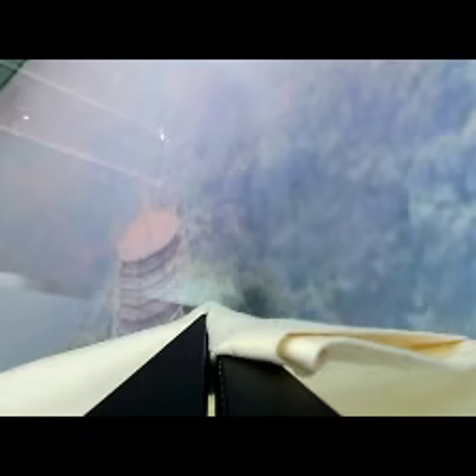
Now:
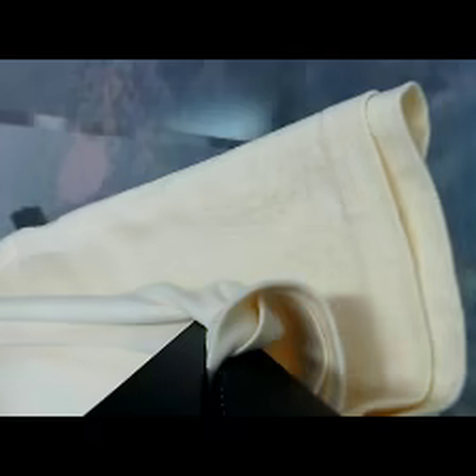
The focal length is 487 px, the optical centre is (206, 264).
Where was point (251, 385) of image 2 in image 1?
on the gripper
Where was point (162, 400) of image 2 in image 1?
on the gripper
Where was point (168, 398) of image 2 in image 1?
on the gripper
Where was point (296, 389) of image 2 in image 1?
on the gripper
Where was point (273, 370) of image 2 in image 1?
on the gripper
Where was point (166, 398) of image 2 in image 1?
on the gripper
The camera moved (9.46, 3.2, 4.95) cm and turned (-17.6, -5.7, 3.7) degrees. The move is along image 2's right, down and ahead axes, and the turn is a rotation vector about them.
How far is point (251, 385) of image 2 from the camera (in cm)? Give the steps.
Same point in image 1: it moves with the camera, so can't triangulate
Depth ≈ 13.7 cm
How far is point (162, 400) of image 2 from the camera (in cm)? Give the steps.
Same point in image 1: it moves with the camera, so can't triangulate
Depth ≈ 13.1 cm
